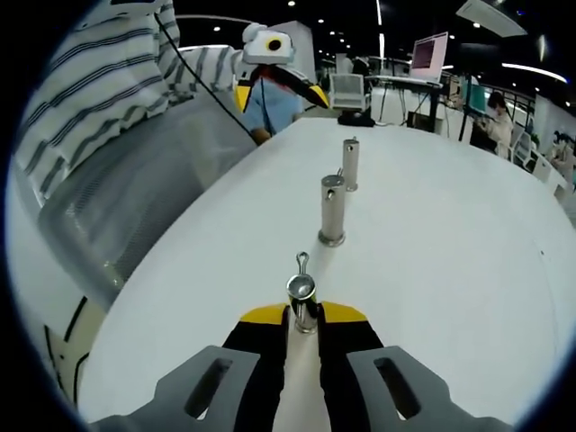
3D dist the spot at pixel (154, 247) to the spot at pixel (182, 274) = 7.6 cm
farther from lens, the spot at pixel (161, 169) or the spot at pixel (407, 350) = the spot at pixel (161, 169)
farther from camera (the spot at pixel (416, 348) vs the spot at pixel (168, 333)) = the spot at pixel (168, 333)
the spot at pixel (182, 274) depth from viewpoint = 16.2 cm
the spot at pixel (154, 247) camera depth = 19.3 cm
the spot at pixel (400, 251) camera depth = 16.3 cm
